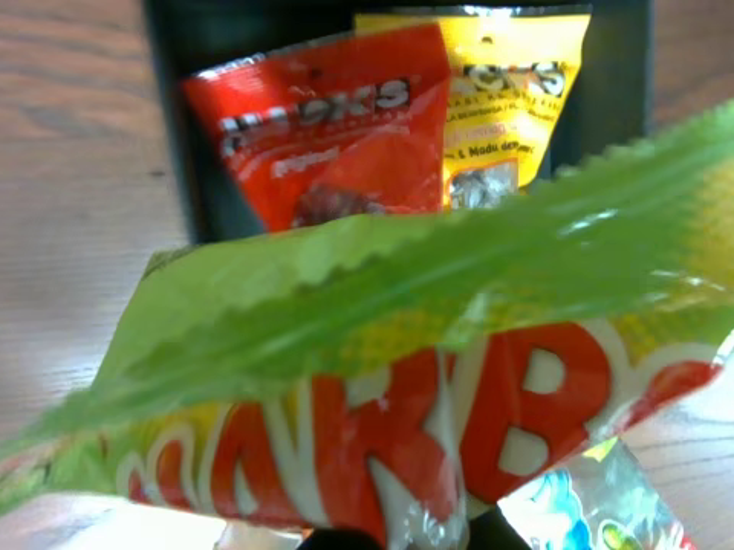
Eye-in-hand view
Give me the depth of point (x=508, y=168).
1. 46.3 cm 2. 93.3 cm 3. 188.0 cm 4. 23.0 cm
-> 4
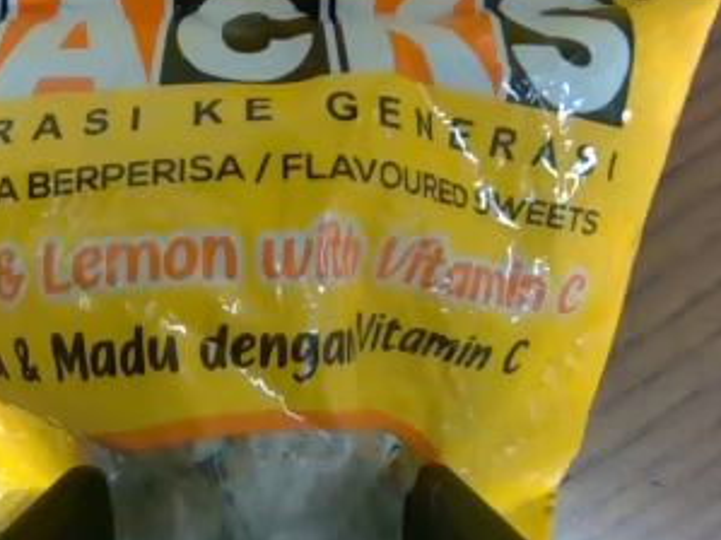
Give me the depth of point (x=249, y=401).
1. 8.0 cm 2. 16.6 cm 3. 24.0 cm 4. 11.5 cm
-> 1
